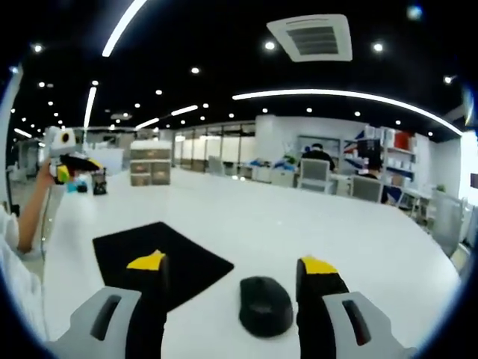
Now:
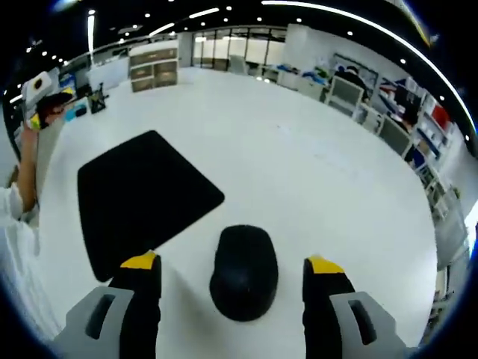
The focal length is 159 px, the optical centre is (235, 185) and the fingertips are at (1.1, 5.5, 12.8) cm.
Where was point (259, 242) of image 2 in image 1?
[273, 284]
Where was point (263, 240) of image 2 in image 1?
[276, 283]
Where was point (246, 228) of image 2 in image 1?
[261, 277]
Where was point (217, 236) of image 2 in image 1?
[236, 287]
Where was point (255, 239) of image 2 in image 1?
[270, 282]
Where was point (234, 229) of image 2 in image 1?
[248, 279]
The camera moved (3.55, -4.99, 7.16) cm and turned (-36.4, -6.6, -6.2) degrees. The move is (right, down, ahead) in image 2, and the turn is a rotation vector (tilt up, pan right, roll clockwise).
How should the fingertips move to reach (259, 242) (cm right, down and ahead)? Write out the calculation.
In image 1: (273, 284)
Lens distortion: too large to triangulate
Depth ≈ 13.9 cm
Right of the camera ≈ 2.2 cm
Down from the camera ≈ 5.3 cm
Offset = (right, down, depth) - fingertips = (2.2, 5.3, 13.9) - (1.1, 5.5, 12.8) = (1.1, -0.2, 1.1) cm
Is that point where the fingertips would close? maybe
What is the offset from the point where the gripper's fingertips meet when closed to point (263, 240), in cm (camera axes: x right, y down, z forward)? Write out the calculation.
In image 1: (276, 283)
Lens distortion: too large to triangulate
Depth ≈ 14.3 cm
Right of the camera ≈ 2.6 cm
Down from the camera ≈ 5.2 cm
Offset = (right, down, depth) - fingertips = (2.6, 5.2, 14.3) - (1.1, 5.5, 12.8) = (1.5, -0.3, 1.5) cm
Is that point where the fingertips would close? no
